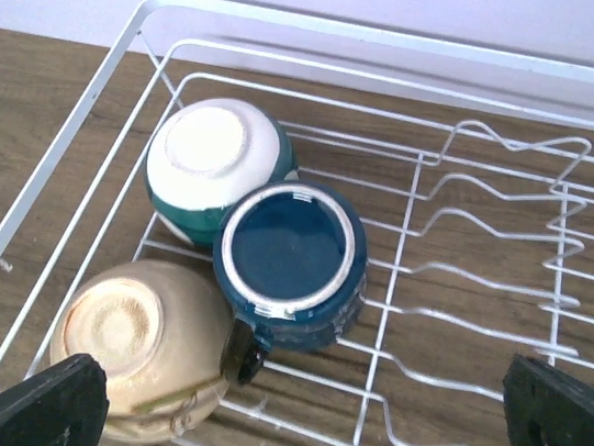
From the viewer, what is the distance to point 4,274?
1.107ft

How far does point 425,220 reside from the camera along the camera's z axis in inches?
13.39

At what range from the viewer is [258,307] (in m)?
0.216

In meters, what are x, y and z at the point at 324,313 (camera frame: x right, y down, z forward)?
(0.014, 0.046, 0.215)

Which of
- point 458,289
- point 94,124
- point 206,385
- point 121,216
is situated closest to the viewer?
point 206,385

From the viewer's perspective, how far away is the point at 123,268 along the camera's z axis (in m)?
0.262

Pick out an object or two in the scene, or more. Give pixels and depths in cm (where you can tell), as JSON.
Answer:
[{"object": "plate prongs", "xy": [511, 148]}, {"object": "dish rack", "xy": [278, 14], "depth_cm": 28.2}]

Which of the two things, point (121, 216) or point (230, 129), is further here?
point (121, 216)

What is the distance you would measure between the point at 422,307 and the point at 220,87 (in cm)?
26.9

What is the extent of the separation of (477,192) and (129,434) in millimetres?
303

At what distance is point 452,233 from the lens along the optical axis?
335mm

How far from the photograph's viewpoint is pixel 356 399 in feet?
0.945

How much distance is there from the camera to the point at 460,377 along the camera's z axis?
0.291 metres

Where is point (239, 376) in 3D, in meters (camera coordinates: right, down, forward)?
(-0.035, 0.094, 0.262)

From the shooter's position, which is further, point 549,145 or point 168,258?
point 549,145

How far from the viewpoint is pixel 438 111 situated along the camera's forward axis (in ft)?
1.254

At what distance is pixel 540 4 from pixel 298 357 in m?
0.292

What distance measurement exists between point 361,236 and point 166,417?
0.150 metres
